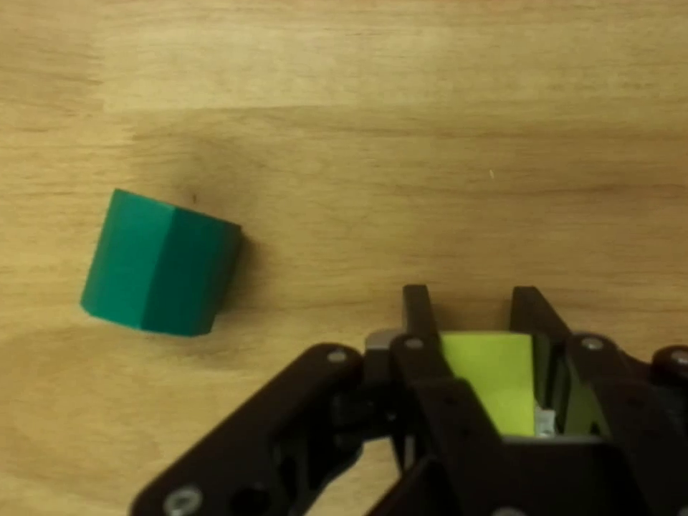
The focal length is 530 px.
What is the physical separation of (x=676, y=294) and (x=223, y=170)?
15.9cm

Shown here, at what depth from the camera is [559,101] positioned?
0.175 meters

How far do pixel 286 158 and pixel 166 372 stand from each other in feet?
0.283

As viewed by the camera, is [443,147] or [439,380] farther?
[443,147]

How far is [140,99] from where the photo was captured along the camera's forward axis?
0.195 metres

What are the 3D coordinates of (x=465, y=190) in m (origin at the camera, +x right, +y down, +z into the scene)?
(0.042, -0.023, 0.177)

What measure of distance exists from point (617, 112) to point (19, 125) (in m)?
0.213

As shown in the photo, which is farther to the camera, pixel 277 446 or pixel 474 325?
pixel 474 325

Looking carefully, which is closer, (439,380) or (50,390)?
(439,380)

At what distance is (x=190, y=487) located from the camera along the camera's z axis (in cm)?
8.4

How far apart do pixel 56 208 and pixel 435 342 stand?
15.0 cm

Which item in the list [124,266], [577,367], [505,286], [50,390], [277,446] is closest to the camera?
[277,446]

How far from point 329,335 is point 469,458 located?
10.4 cm

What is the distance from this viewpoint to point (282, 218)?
186 millimetres

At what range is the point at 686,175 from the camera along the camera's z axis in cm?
16.8

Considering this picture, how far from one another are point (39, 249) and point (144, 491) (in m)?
0.144

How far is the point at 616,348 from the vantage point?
122 millimetres

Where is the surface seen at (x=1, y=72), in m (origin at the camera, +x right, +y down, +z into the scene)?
(-0.127, -0.069, 0.203)

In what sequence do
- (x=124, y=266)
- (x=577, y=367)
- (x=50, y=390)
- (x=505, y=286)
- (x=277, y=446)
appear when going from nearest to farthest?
(x=277, y=446), (x=577, y=367), (x=124, y=266), (x=505, y=286), (x=50, y=390)

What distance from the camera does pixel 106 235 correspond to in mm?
158

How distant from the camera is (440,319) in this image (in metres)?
0.177

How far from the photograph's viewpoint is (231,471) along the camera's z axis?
0.285 ft

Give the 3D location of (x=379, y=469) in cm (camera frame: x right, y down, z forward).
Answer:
(1.2, 7.1, 17.7)
